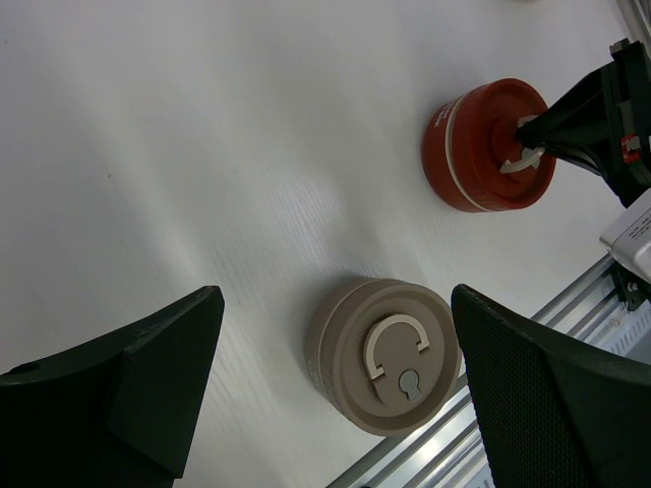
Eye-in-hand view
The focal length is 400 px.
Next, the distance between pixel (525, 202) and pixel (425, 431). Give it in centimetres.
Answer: About 24 cm.
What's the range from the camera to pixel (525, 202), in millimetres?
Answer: About 356 mm.
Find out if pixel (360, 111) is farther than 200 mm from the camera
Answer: Yep.
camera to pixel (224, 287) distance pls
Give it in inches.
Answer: About 12 in.
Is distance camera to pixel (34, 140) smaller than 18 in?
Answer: Yep.
